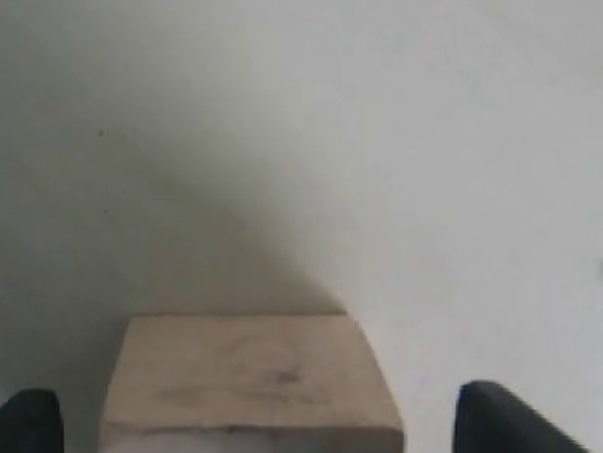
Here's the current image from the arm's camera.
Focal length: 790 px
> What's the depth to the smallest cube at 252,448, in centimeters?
10.3 cm
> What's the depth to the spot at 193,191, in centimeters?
13.3 cm
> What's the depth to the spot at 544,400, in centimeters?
15.0 cm
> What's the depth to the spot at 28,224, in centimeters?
13.1 cm
